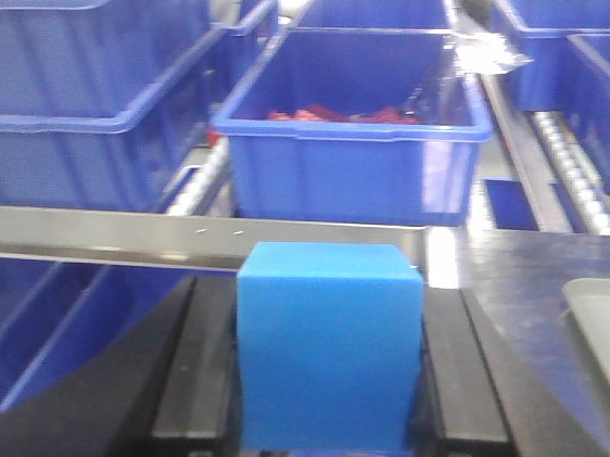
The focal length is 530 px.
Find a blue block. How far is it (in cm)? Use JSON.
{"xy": [328, 343], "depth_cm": 10.0}
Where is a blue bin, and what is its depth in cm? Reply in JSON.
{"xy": [353, 131], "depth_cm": 64.1}
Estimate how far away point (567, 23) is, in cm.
134.5
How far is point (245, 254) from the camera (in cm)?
77.1
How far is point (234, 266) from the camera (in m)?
0.76
